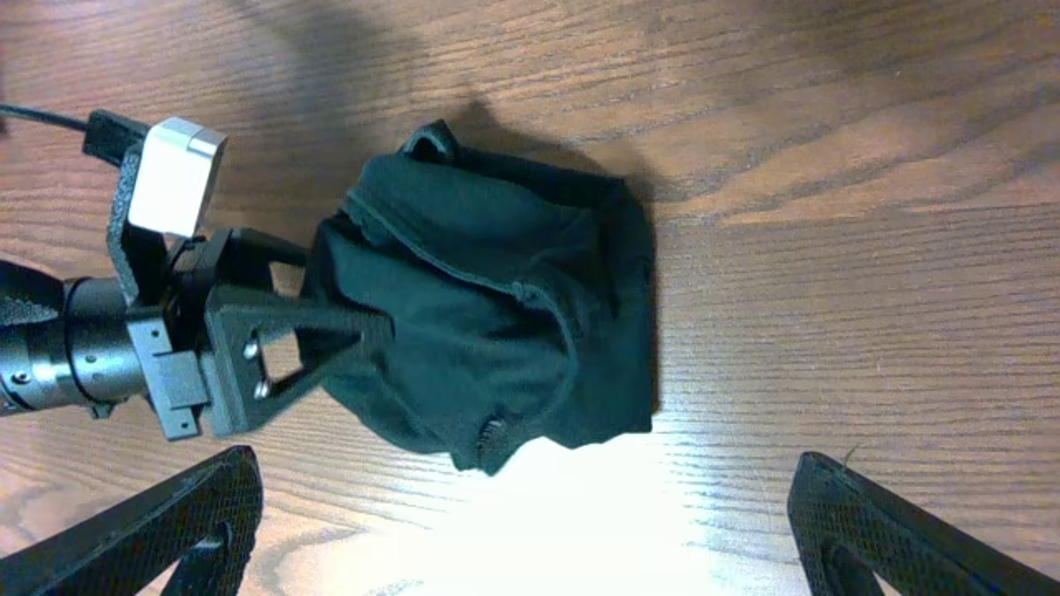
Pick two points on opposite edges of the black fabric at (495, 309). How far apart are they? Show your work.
Real size ~ 17.2 cm
Opposite edges: (313, 251), (649, 359)
Size in the image = sqrt((649 - 313)**2 + (359 - 251)**2) = 353 px
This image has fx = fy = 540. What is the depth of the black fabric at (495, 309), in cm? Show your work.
Depth = focal length * real size / size in the image = 540 * 17.2 / 353 = 26.3 cm
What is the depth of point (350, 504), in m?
0.348
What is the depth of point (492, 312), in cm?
23.6
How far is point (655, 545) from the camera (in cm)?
27.9
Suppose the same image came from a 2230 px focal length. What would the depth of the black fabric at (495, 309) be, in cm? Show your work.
Depth = focal length * real size / size in the image = 2230 * 17.2 / 353 = 108.7 cm
